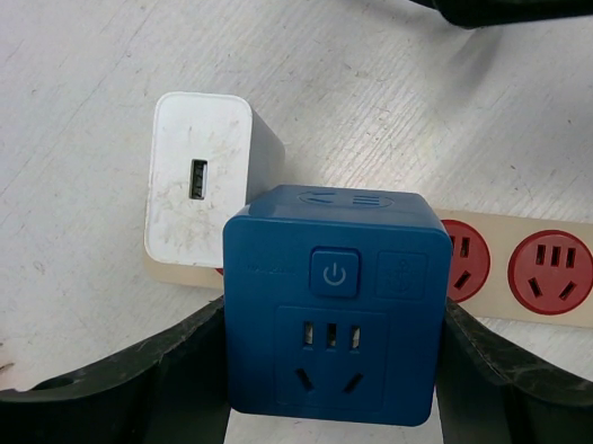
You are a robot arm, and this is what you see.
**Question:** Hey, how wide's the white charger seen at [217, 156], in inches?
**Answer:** 1.5 in

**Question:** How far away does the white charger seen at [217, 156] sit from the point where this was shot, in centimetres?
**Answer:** 13.7 cm

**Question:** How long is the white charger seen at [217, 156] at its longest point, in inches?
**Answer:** 2.1 in

